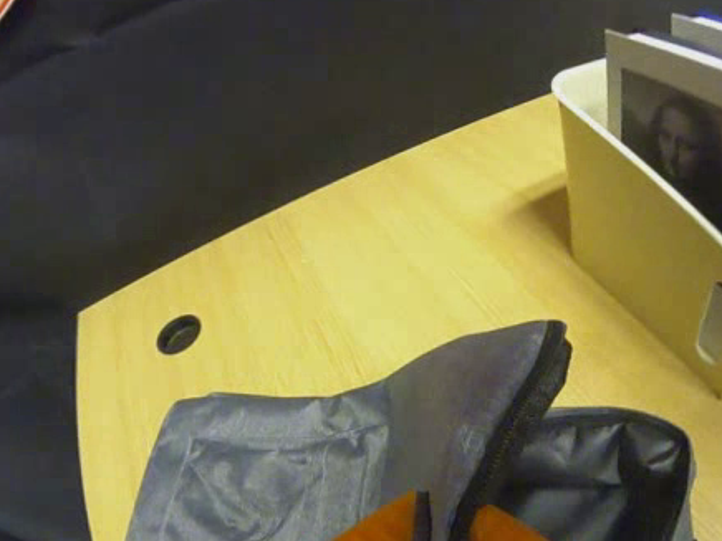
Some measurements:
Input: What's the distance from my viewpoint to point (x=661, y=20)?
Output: around 0.639m
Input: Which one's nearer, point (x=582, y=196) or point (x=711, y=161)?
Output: point (x=711, y=161)
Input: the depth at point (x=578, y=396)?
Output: around 0.360m
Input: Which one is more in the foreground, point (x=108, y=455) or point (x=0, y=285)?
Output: point (x=108, y=455)
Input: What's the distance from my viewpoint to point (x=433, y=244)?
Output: around 0.537m
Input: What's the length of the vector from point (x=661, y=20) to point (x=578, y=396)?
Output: around 0.688m
